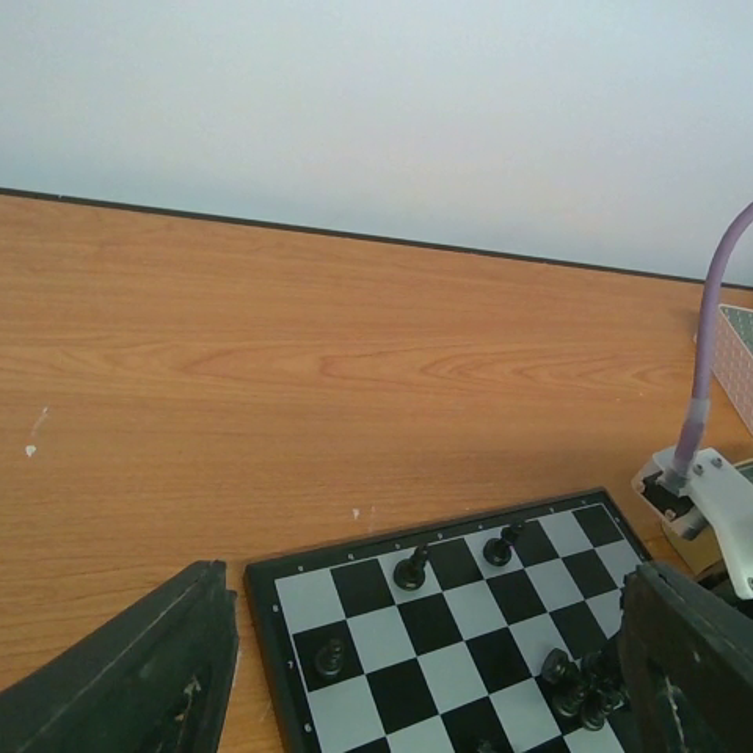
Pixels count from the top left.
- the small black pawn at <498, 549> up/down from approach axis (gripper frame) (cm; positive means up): -19.8
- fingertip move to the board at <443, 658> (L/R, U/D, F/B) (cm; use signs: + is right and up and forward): +0.9, -21.6, +17.6
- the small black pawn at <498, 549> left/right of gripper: right
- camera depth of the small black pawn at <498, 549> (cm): 40.2
